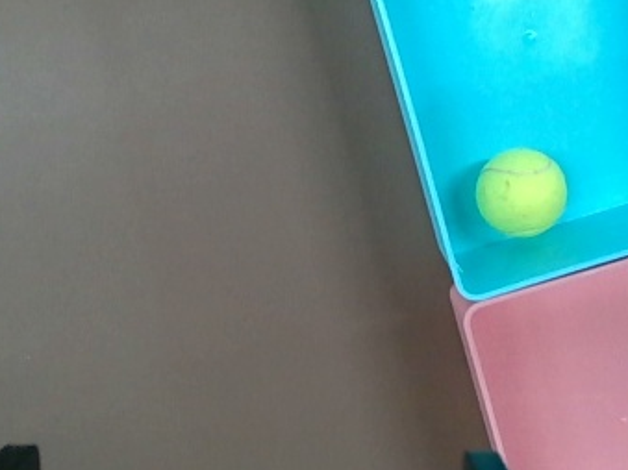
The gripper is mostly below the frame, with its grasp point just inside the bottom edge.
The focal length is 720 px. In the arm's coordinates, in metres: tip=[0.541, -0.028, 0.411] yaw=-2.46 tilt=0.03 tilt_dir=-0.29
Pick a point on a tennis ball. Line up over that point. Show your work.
Tennis ball: pixel (519, 184)
Going straight down, the gripper lands at: (293, 232)
Offset right in the image: about 0.164 m
Offset up in the image: about 0.041 m
Image right, in the arm's axes = (cos(yaw), sin(yaw)) = (cos(-2.46), sin(-2.46)) = (-0.777, -0.630)
Image up, in the arm's axes = (-sin(yaw), cos(yaw)) = (0.630, -0.777)
Move = offset right * image right + offset up * image up = 0.164 * (-0.777, -0.630) + 0.041 * (0.630, -0.777) = (-0.102, -0.135) m
New position = tip + move = (0.541, -0.028) + (-0.102, -0.135) = (0.439, -0.163) m
Length of the move = sqrt((-0.102)^2 + (-0.135)^2) = 0.169 m
Already lined up (within 0.02 m)? 0.169 >= 0.02, so no
